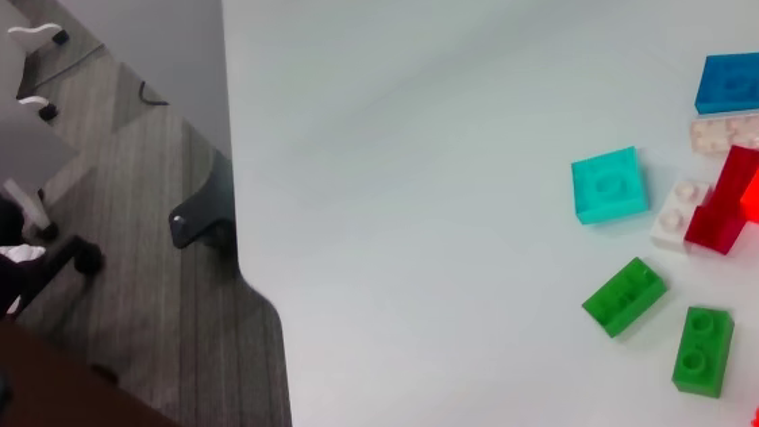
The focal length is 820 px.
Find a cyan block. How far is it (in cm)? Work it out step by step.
Location: (609, 185)
Edges: (575, 195), (643, 178)
Size in the image = √((643 − 575)² + (195 − 178)²) = 70 px
Physical size ≈ 3.2 cm
Distance = focal length × physical size ÷ size in the image = 820 × 3.2 ÷ 70 = 37.5 cm
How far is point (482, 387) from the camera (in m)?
0.356
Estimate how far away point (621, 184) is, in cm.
37.7
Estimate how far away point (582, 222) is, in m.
0.381
